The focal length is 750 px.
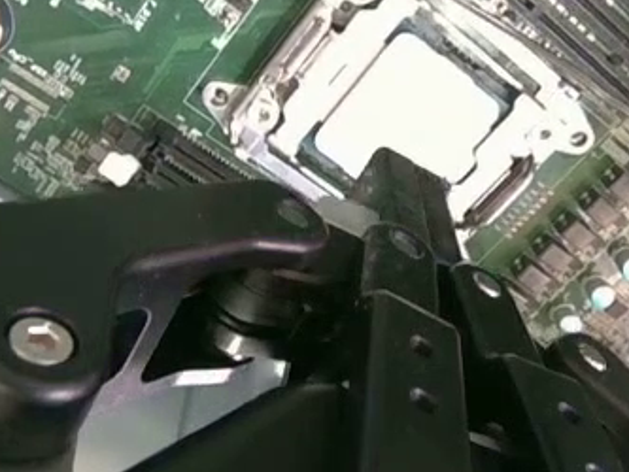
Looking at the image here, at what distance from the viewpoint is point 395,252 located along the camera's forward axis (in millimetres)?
122

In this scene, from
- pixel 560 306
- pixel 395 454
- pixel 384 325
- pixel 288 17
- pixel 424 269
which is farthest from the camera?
pixel 560 306

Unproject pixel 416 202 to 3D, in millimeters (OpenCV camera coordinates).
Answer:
(21, -7, 150)

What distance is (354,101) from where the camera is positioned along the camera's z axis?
214 millimetres

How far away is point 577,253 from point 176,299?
183 mm

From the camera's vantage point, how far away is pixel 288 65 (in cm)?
21.0

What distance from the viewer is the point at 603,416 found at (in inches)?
4.31

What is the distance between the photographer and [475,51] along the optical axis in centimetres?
20.9

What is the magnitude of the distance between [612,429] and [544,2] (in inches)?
5.41

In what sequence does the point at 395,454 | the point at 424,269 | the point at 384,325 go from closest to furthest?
the point at 395,454
the point at 384,325
the point at 424,269

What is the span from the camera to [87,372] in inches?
2.87

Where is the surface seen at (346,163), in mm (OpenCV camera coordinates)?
(10, -22, 223)

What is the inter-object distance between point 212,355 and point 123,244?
2.8cm

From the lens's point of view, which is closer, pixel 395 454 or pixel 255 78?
pixel 395 454

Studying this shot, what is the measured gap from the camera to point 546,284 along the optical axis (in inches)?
10.01

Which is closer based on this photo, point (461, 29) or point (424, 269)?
point (424, 269)

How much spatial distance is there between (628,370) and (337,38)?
0.409ft

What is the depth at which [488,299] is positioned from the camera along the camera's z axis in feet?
0.407

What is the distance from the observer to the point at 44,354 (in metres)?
0.072

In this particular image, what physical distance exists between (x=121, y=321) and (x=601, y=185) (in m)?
0.184

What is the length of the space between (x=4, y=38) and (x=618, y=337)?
223 mm

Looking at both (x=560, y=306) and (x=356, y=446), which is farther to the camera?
(x=560, y=306)

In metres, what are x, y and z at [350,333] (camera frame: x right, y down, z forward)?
(0.005, 0.013, 0.102)
